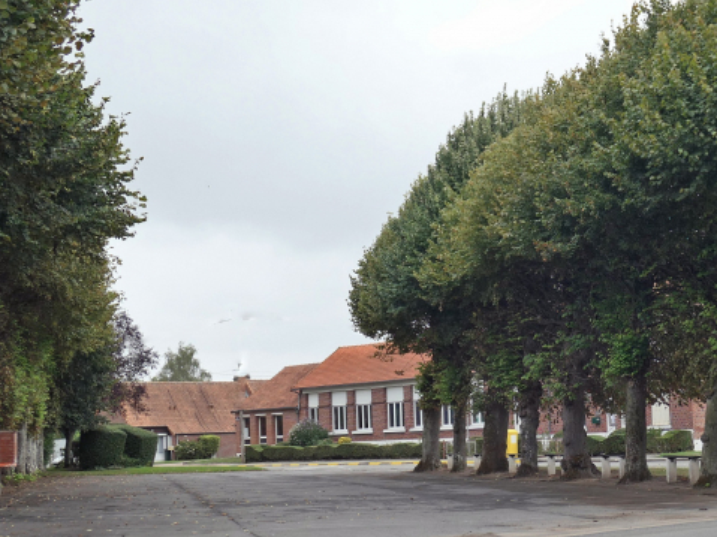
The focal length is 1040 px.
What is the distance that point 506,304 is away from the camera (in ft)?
116

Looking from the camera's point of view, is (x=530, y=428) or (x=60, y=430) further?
(x=60, y=430)

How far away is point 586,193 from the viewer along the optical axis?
84.1 feet

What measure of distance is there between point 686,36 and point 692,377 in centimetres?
900

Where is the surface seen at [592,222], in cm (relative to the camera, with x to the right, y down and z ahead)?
(582, -116, 2572)

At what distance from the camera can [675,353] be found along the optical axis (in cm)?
2609

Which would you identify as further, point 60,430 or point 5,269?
point 60,430

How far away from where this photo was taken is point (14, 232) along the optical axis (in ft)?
67.6

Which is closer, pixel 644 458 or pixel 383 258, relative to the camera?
pixel 644 458

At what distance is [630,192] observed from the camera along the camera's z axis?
23.9 meters

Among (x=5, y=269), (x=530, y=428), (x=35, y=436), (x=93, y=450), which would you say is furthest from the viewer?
(x=93, y=450)

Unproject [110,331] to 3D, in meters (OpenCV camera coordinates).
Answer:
(-11.12, 2.82, 46.90)

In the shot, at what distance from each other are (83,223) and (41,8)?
648 centimetres

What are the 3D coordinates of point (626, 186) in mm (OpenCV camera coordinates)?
(6188, -1901, 23803)

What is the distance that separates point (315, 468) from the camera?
53.5 m

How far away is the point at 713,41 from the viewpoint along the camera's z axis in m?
22.1

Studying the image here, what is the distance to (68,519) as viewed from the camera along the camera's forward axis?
72.4 feet

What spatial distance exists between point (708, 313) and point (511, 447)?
3164 centimetres

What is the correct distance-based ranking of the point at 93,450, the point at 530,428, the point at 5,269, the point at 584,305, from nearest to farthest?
1. the point at 5,269
2. the point at 584,305
3. the point at 530,428
4. the point at 93,450

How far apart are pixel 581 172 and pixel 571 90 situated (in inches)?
169

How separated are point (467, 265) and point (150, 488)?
43.0ft

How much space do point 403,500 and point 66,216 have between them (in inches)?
449

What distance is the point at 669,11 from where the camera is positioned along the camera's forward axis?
26622 mm
